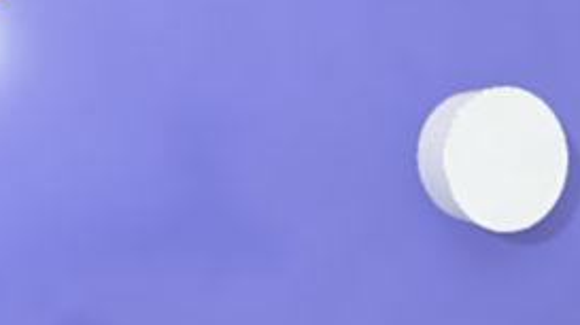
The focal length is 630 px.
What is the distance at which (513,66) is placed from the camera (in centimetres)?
26.9

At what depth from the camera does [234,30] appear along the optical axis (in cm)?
25.0

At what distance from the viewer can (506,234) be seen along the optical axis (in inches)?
10.68

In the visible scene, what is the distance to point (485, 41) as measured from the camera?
266mm

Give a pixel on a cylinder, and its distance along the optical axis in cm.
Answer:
[493,158], 23.6 cm
